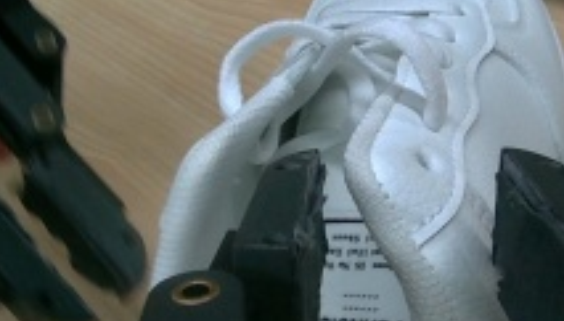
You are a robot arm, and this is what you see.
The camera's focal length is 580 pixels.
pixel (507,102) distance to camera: 149 mm.
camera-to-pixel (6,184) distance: 306 mm.
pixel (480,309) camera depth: 93 mm.
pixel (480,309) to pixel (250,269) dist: 43 mm.
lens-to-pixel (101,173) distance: 286 mm.
